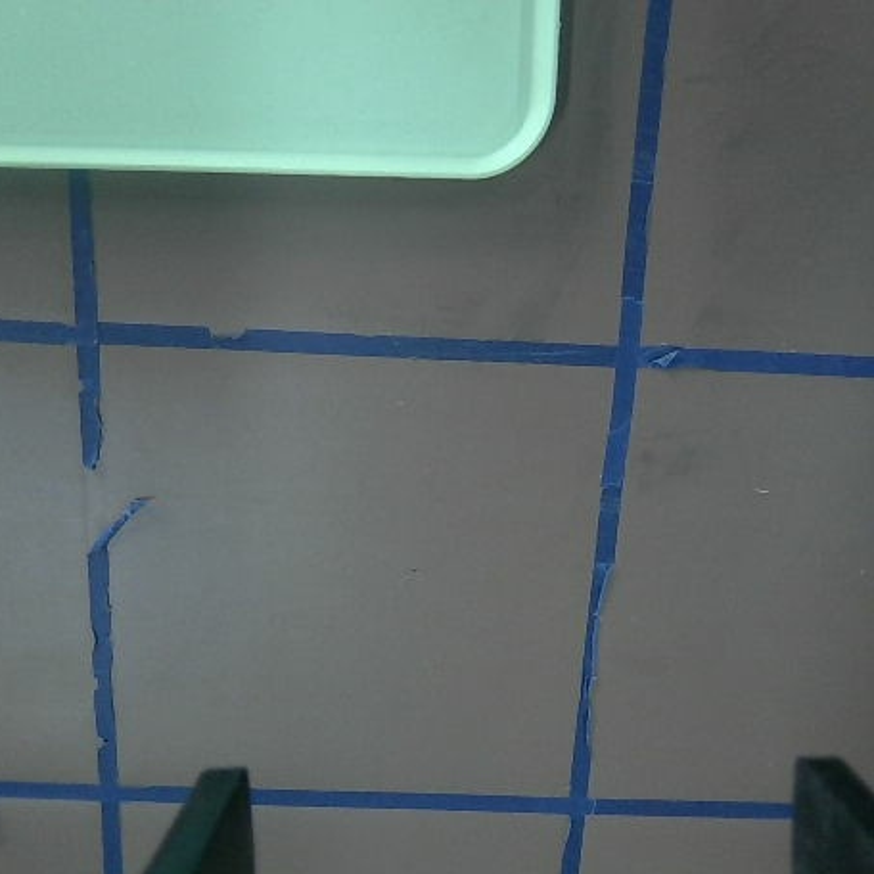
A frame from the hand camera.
- the light-green tray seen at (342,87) z distance from camera: 37.4cm.
- the light-green tray vertical displacement from gripper boresight, wrist camera: Up by 19.3cm.
- the light-green tray L/R of the jaws: Left.
